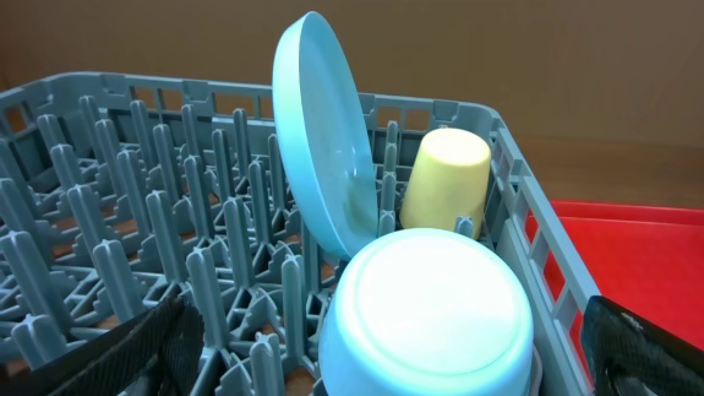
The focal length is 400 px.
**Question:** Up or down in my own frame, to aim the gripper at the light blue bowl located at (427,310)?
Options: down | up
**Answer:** down

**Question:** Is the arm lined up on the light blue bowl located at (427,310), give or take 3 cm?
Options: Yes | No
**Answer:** No

